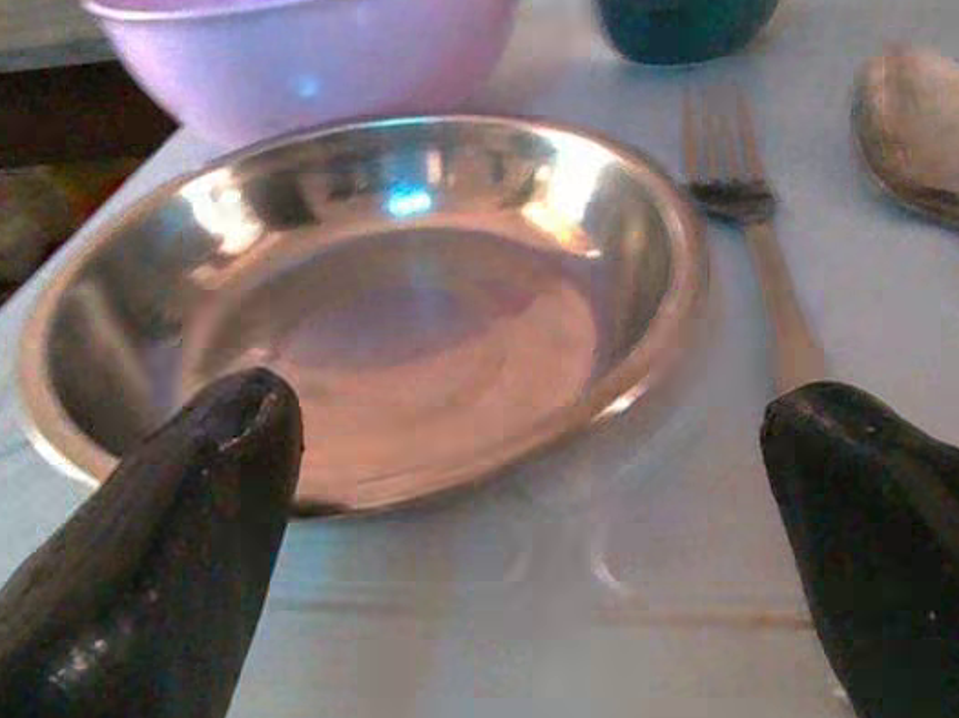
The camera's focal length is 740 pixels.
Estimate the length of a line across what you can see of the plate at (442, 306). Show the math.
Physical size: about 13.9 cm
Edges: (18, 359), (700, 274)
Apparent size = sqrt((700 - 18)^2 + (359 - 274)^2) = 687 px
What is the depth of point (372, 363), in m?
0.183
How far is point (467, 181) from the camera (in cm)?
21.5
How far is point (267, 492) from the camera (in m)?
0.084
